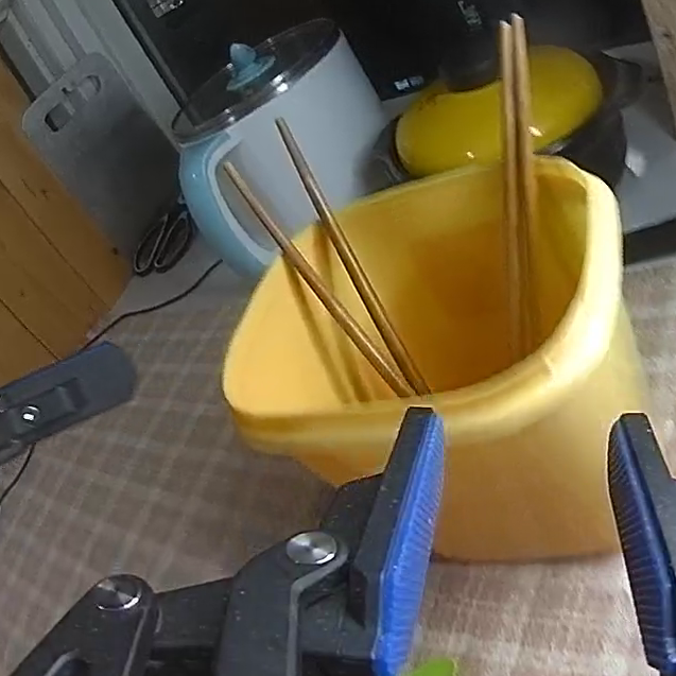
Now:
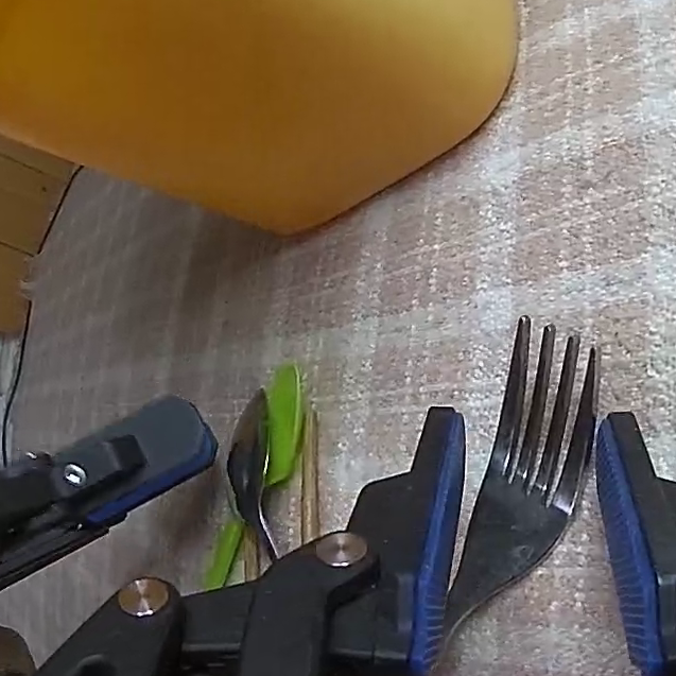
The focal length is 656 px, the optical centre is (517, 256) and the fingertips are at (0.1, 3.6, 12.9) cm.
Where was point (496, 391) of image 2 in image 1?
out of view
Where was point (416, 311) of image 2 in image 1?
[553, 650]
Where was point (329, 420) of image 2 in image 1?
out of view
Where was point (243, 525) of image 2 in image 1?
out of view
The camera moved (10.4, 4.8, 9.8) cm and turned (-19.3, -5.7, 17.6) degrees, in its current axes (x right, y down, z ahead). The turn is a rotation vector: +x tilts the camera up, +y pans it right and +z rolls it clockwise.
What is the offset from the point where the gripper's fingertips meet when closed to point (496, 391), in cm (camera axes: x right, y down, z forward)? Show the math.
Match in image 1: out of view, so can't triangulate
Depth ~ 15.1 cm
Right of the camera = (x - centre x) * depth / focal length = (496 - 517) * 15.1 / 656 = -0.5 cm
Down from the camera = (y - centre y) * depth / focal length = (391 - 256) * 15.1 / 656 = 3.1 cm
Offset = (right, down, depth) - fingertips = (-0.5, 3.1, 15.1) - (0.1, 3.6, 12.9) = (-0.6, -0.5, 2.2) cm
Would closing now pinch that exact spot? no
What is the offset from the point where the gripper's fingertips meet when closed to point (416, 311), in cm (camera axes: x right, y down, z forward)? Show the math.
Match in image 1: (553, 650)
Lens distortion: too large to triangulate
Depth ~ 17.7 cm
Right of the camera = (x - centre x) * depth / focal length = (416 - 517) * 17.7 / 656 = -2.7 cm
Down from the camera = (y - centre y) * depth / focal length = (311 - 256) * 17.7 / 656 = 1.5 cm
Offset = (right, down, depth) - fingertips = (-2.7, 1.5, 17.7) - (0.1, 3.6, 12.9) = (-2.8, -2.1, 4.8) cm
Would closing now pinch that exact spot? no
